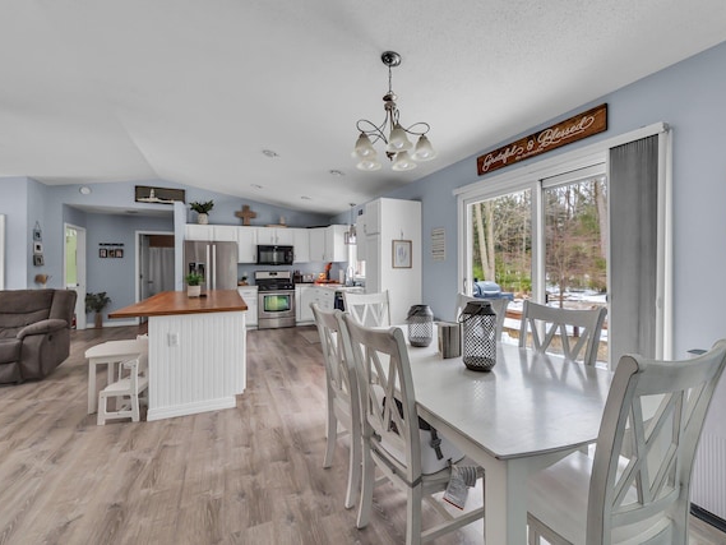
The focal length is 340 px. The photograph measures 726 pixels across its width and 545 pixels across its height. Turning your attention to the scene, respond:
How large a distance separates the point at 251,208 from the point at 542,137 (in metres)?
6.12

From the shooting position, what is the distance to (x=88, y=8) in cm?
214

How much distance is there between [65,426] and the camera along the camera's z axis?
8.81ft

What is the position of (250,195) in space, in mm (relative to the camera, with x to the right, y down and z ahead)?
(-2279, -1563, 7098)

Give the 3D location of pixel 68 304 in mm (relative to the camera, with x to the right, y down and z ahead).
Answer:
(-3369, 365, 4045)

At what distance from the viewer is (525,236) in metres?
3.03

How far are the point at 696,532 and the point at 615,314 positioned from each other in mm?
1121

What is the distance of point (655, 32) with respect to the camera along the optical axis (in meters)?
1.66

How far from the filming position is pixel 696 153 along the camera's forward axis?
1784mm

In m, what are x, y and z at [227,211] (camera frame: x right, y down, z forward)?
(-2.80, -1.28, 7.25)

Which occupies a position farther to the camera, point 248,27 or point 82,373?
point 82,373

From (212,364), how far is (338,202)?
4.04 m

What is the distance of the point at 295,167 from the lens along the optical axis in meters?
4.79

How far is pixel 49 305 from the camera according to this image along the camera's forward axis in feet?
13.3

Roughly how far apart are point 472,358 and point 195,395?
247 centimetres

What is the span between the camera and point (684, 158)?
6.02ft

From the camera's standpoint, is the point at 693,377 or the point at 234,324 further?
the point at 234,324

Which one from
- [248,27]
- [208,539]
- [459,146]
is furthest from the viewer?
[459,146]

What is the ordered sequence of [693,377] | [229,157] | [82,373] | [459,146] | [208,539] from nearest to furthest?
[693,377] → [208,539] → [459,146] → [82,373] → [229,157]

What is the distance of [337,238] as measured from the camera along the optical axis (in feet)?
22.5

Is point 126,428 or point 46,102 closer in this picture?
point 126,428

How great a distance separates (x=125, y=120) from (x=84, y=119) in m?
0.37

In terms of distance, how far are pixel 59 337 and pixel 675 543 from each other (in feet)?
17.1
